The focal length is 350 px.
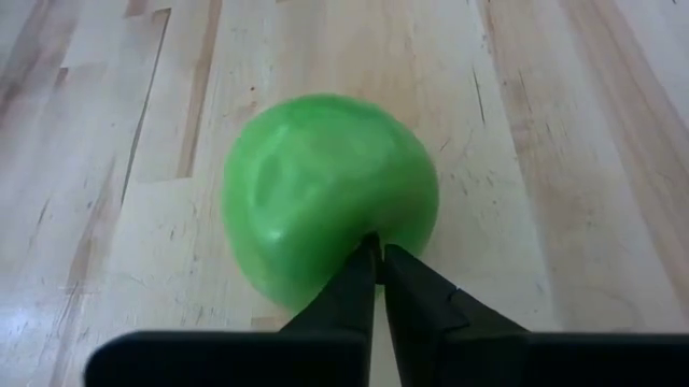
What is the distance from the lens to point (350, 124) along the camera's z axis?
0.380 feet

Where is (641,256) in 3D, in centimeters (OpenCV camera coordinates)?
(12.1, 2.5, 14.3)

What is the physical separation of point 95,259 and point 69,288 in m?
0.019

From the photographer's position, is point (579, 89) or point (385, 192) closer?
point (385, 192)

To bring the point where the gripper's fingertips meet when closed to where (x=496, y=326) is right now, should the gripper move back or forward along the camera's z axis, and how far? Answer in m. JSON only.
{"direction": "back", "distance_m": 0.051}

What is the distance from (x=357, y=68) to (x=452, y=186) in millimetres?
95

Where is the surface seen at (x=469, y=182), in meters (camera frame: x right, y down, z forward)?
(0.059, -0.007, 0.169)

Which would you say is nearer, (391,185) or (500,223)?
(391,185)

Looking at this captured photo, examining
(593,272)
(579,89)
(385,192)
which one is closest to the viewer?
(385,192)

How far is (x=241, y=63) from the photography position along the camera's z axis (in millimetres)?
232

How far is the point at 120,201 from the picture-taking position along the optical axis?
20.5 centimetres

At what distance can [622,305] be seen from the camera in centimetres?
13.7

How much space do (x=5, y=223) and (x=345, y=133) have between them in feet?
0.780

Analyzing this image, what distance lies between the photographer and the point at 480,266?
6.04 inches

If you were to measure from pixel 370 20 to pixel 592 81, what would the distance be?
0.133m

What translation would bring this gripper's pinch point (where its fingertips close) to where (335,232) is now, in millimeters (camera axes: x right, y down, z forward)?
(-14, -8, -5)

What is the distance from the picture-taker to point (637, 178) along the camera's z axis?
155 mm

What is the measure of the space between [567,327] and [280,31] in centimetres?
23.4

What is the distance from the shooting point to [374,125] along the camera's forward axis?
0.117 meters

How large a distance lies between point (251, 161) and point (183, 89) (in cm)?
15.2

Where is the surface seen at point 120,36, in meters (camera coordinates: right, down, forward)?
(-0.178, -0.126, 0.270)

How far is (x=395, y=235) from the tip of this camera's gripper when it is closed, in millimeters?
11

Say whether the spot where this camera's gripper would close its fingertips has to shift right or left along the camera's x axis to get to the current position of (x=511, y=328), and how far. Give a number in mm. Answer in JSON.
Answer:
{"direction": "right", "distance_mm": 18}

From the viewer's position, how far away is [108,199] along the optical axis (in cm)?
20.7

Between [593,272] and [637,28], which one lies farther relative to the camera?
[637,28]

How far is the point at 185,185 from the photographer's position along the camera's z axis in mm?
201

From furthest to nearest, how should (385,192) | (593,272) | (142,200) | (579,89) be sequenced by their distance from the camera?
(142,200)
(579,89)
(593,272)
(385,192)
